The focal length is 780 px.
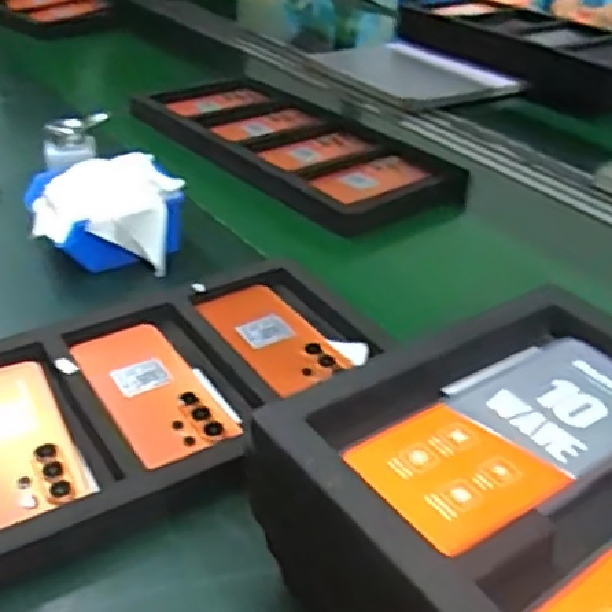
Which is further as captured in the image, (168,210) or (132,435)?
(168,210)

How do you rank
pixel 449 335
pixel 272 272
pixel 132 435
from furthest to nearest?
pixel 272 272 > pixel 132 435 > pixel 449 335

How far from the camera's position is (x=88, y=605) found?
1.526 feet

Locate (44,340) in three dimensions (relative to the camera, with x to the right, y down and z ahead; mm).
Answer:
(-215, 29, 636)

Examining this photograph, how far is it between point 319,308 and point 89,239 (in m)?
0.230

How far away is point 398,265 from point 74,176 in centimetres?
38.1

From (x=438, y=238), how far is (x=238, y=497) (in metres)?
0.529

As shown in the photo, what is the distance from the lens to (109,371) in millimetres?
623

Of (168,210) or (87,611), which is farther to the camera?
(168,210)

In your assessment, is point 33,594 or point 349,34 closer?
point 33,594

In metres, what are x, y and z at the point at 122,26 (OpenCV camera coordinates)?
(-0.379, -0.577, 1.613)

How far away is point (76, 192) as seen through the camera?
0.816 metres

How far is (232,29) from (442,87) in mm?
616

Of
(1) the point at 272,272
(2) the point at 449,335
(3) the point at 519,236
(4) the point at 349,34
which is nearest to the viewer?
(2) the point at 449,335

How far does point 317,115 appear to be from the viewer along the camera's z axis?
1140mm

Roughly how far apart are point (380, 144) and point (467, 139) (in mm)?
209

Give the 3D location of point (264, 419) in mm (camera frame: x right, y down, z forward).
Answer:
(-21, 56, 380)

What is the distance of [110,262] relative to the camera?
76.6cm

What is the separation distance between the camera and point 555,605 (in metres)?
0.305

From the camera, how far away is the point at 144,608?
468mm

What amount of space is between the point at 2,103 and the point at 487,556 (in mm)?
1142

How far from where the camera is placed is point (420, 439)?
15.07 inches

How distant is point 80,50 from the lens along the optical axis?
152.2cm
